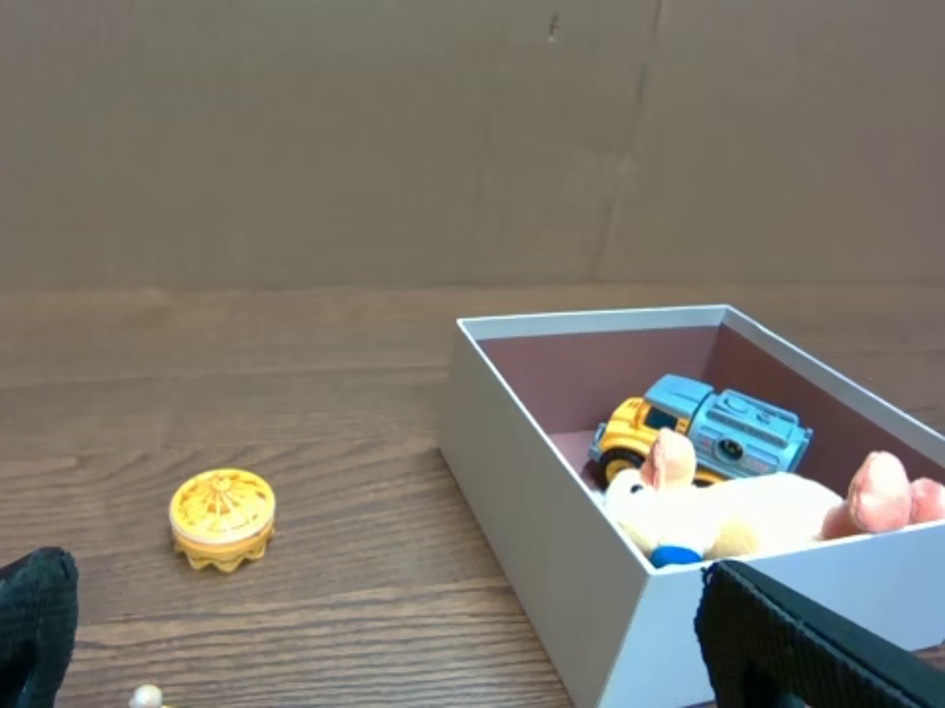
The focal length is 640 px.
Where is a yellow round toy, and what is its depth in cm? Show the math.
Position in the image: (225, 500)
Endpoints: (170, 520), (272, 520)
Apparent size = 272 - 170 = 102 px
Physical size ≈ 4.9 cm
Distance from the camera = focal length · physical size / apparent size = 640 · 4.9 / 102 = 30.7 cm
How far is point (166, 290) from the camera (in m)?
0.589
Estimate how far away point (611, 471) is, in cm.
38.1
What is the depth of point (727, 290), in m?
0.694
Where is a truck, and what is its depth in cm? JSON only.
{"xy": [751, 439], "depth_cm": 32.9}
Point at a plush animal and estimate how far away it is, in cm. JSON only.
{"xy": [772, 512], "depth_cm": 28.6}
